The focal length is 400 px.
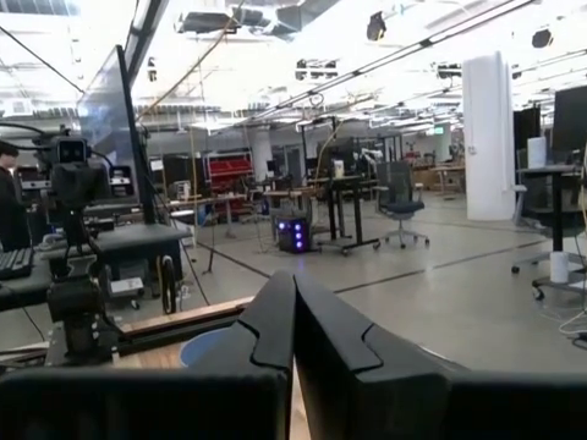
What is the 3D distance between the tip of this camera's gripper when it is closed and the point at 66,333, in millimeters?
735

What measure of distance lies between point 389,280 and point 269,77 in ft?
11.286

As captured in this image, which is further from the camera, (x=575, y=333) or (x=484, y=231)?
(x=484, y=231)

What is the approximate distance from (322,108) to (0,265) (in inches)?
212.04

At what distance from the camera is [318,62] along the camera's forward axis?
593.8 centimetres

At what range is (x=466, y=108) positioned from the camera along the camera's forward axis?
578.0 centimetres

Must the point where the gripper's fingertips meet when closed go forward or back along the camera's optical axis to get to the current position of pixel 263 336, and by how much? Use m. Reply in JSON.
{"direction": "back", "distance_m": 0.041}

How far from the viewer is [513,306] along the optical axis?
10.689 ft

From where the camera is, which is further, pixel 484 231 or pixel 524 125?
pixel 484 231

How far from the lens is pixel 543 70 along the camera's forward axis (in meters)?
5.591

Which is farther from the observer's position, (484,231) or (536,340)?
(484,231)

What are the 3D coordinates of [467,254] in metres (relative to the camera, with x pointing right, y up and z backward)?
(2.010, -0.406, -4.815)

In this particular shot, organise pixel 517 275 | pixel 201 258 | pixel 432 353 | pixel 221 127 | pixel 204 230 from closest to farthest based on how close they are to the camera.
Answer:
pixel 432 353 < pixel 517 275 < pixel 201 258 < pixel 221 127 < pixel 204 230

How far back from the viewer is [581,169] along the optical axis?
9.529 feet

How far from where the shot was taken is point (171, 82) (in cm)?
539.0

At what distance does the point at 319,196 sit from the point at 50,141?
4984 millimetres

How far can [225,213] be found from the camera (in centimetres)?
618.3

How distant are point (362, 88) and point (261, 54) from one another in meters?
1.619

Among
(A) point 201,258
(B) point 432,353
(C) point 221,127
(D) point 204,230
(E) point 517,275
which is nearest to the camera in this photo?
(B) point 432,353

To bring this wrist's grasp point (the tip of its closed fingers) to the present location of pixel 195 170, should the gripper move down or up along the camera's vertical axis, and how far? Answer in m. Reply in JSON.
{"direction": "up", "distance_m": 0.715}

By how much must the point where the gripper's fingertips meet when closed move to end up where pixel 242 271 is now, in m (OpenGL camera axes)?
(-0.611, -0.597, -4.579)

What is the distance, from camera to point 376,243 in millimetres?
5599

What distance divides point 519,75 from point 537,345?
4423 mm

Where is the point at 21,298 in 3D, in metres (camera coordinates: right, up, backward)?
(-0.782, -0.227, -1.070)

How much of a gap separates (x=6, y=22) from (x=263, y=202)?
3868 mm

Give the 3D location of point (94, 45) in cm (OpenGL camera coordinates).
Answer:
(-228.6, 200.6, -437.9)

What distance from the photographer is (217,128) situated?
5705 millimetres
